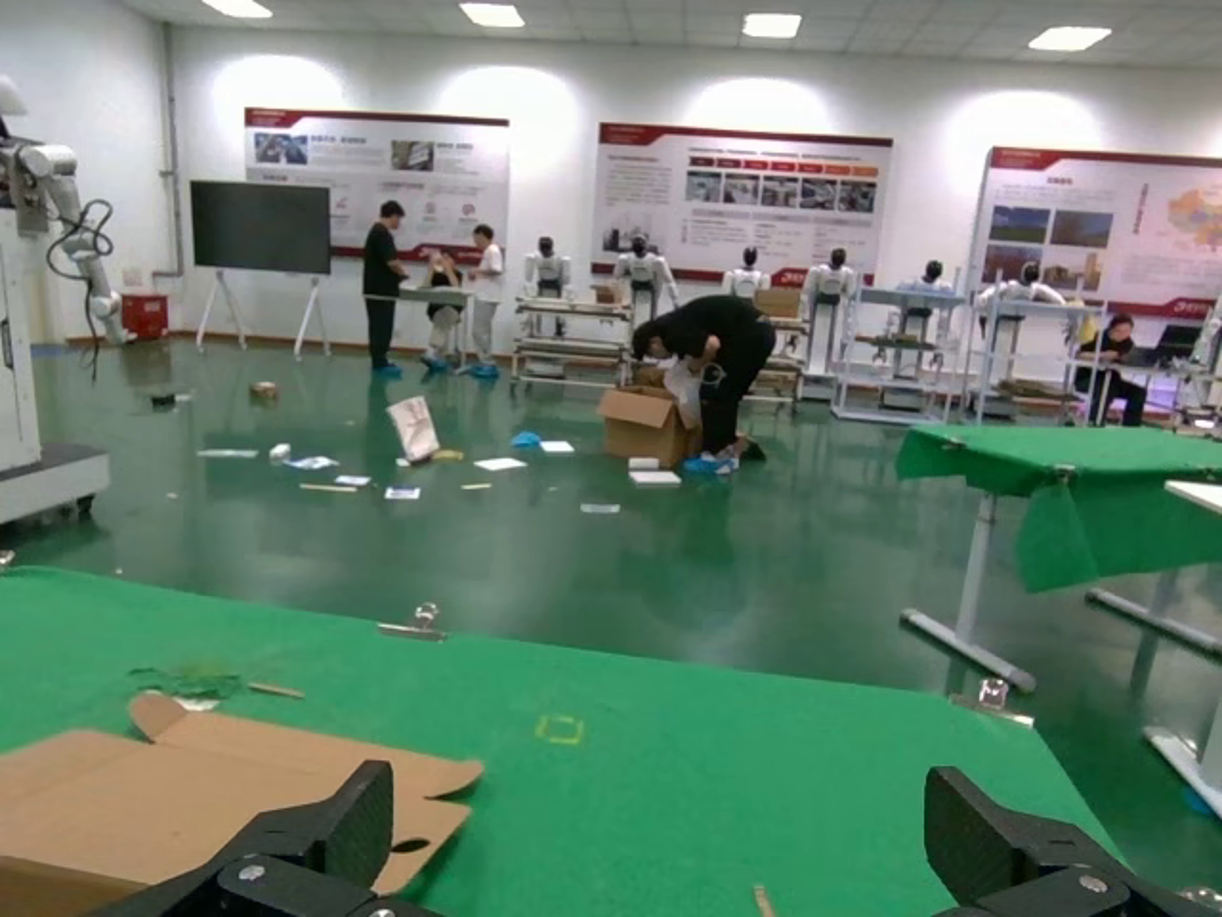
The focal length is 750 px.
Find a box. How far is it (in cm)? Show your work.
Location: (642, 425)
Edges: (648, 388), (648, 455)
Apparent size = 455 - 388 = 67 px
Physical size ~ 39.4 cm
Distance from the camera = focal length * physical size / apparent size = 750 * 39.4 / 67 = 441.0 cm
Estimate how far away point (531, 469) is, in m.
4.17
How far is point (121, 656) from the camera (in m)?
0.72
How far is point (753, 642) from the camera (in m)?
2.56
